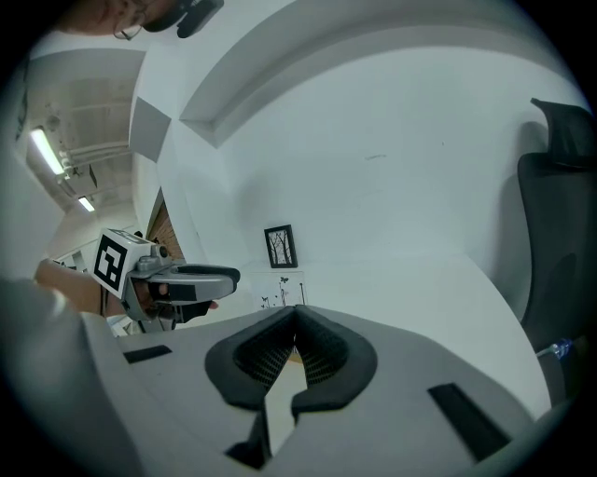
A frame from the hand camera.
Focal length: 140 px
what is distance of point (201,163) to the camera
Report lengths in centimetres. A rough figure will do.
48
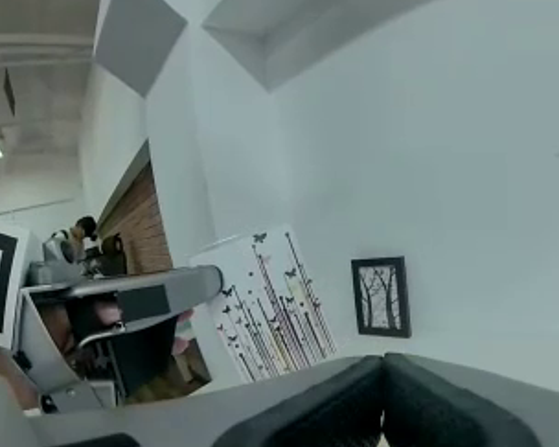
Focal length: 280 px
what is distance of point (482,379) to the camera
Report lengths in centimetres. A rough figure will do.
6
